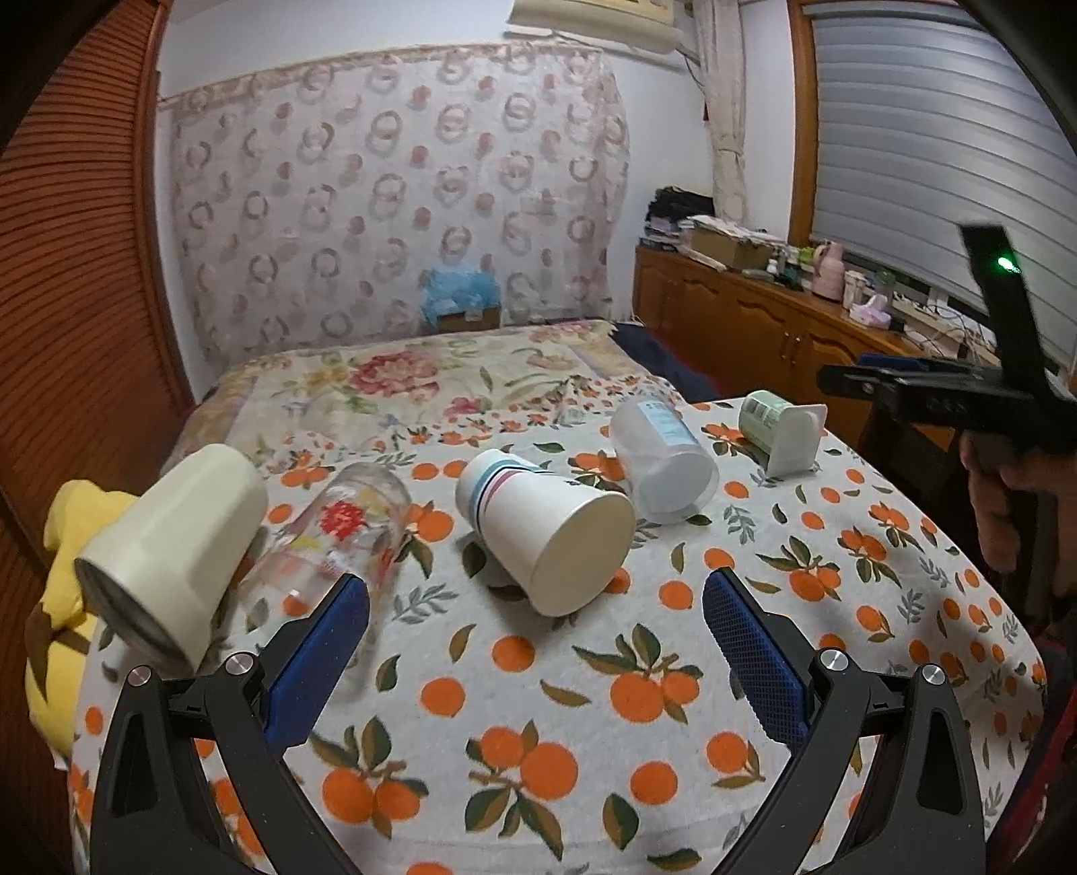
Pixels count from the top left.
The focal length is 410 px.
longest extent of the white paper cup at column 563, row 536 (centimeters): 9
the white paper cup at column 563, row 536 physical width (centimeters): 6
